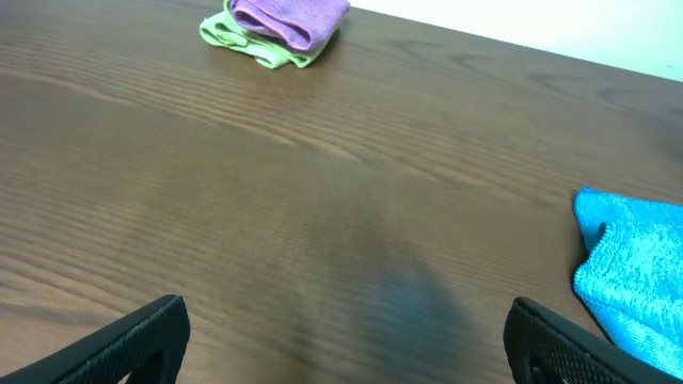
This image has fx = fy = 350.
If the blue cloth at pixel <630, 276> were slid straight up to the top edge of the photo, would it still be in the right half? Yes
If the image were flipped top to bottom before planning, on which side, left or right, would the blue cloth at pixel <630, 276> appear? Right
